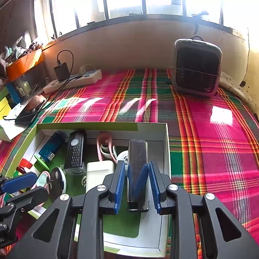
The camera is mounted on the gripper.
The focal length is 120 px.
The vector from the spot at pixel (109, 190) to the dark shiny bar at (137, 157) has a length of five centimetres.
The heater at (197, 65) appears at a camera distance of twenty-one centimetres.
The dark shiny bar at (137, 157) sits twelve centimetres from the camera.
